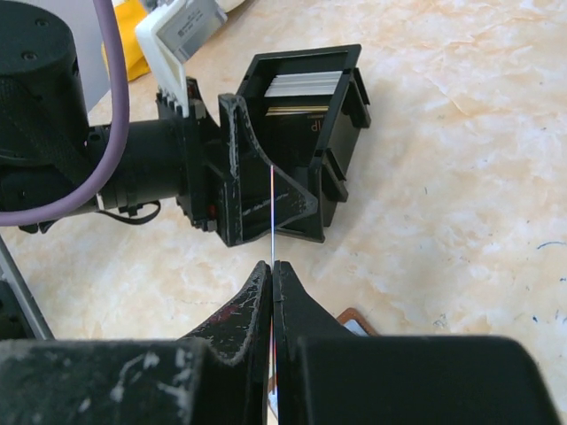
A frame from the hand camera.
I want to know how far pixel 115,188 is from the camera. (Unit: centimetres)
Answer: about 23.9 cm
Need to know if pixel 524,237 is further from the camera than pixel 274,158.
Answer: no
Kindly provide the distance between pixel 58,327 and pixel 274,158. (Unit: centimetres)
Answer: about 32.4 cm
distance camera pixel 58,327
(Unit: centimetres)
Answer: about 45.3 cm
Looking at this photo, what's the depth of pixel 436,123 (centimetres)?
Answer: about 37.3 cm
